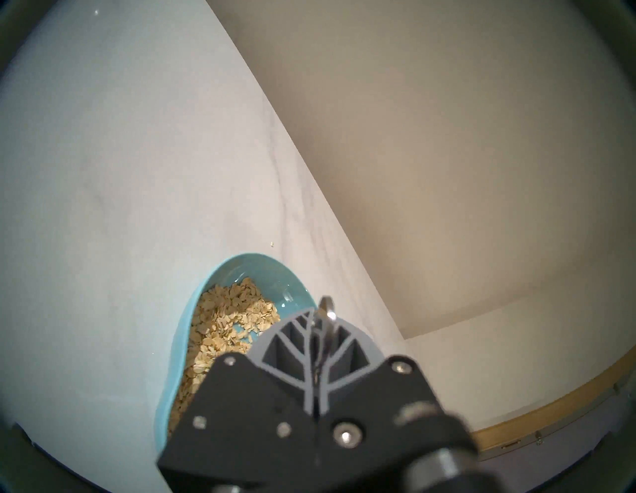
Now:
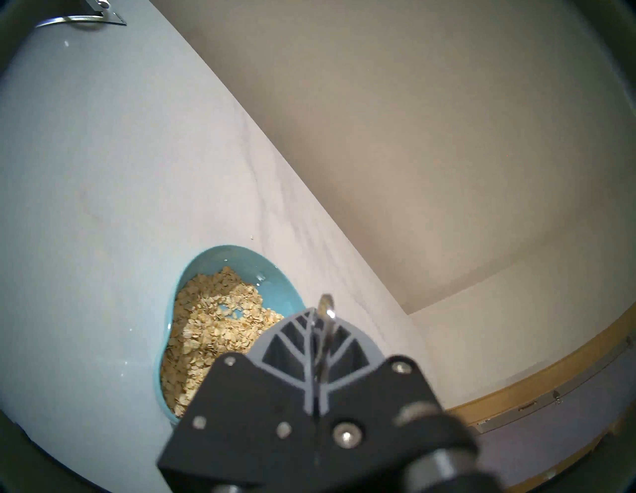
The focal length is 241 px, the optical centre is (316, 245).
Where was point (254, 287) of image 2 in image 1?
[273, 305]
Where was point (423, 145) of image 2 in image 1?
[447, 170]
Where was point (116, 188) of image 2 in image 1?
[127, 163]
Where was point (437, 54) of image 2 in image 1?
[475, 80]
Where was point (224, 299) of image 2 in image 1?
[240, 318]
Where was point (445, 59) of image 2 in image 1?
[482, 87]
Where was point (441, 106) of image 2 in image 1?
[471, 133]
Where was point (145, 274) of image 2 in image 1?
[150, 279]
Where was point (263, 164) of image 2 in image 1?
[286, 165]
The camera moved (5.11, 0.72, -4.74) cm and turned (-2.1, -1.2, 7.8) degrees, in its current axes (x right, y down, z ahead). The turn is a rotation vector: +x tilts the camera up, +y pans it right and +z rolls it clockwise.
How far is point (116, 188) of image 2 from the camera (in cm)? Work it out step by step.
Match in image 1: (127, 163)
Lens distortion: too large to triangulate
Depth by eye ≈ 23.7 cm
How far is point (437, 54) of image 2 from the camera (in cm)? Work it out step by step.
Match in image 1: (475, 80)
Lens distortion: too large to triangulate
Depth by eye ≈ 69.6 cm
